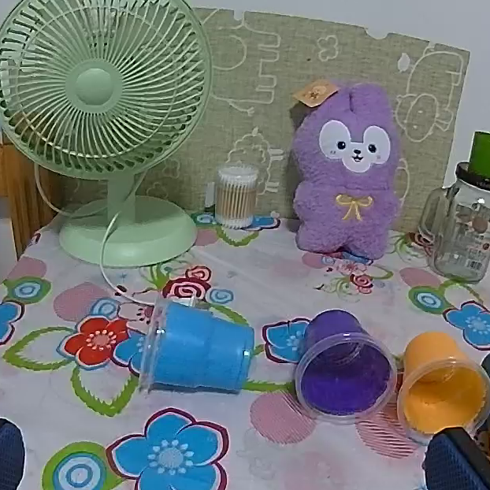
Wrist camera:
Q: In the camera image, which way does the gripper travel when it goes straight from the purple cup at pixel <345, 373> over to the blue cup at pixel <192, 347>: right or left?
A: left
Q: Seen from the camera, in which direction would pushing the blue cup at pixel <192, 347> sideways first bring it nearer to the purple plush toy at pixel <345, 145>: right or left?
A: right
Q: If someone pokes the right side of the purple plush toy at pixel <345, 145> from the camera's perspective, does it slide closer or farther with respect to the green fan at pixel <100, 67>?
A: closer
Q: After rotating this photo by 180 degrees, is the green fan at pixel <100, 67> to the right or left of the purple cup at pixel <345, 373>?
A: right
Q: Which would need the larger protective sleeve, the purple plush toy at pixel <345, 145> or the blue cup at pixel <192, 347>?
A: the purple plush toy
